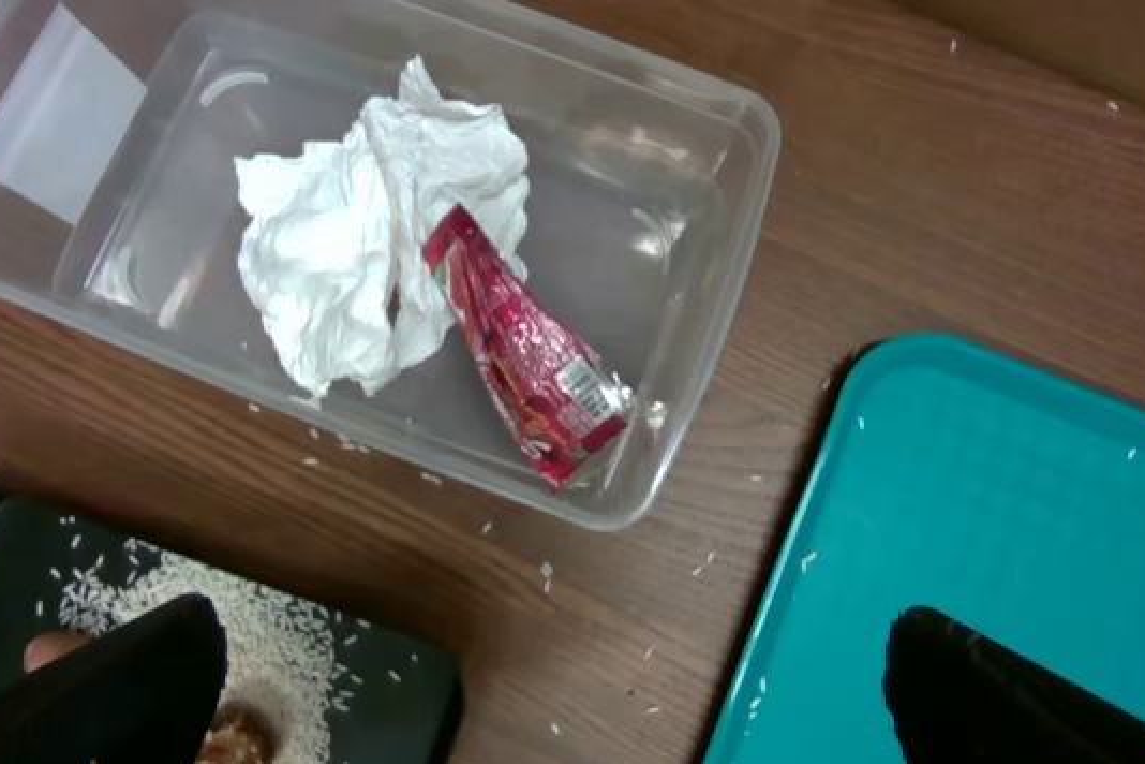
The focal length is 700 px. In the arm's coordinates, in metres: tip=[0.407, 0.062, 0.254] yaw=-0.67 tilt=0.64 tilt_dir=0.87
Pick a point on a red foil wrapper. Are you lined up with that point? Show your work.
Red foil wrapper: pixel (562, 400)
Spot straight below the gripper: (541, 551)
Gap right in the image ≈ 0.009 m
Gap up in the image ≈ 0.074 m
Image right, in the arm's axes = (cos(yaw), sin(yaw)) = (cos(-0.67), sin(-0.67)) = (0.784, -0.621)
Image up, in the arm's axes = (-sin(yaw), cos(yaw)) = (0.621, 0.784)
Move = gap right × image right + gap up × image up = 0.009 × (0.784, -0.621) + 0.074 × (0.621, 0.784) = (0.053, 0.052) m
Goal = tip + move = (0.407, 0.062) + (0.053, 0.052) = (0.460, 0.114) m
Length of the move = √(0.053² + 0.052²) = 0.074 m
Lined up (within 0.02 m)? 0.074 ≥ 0.02, so no
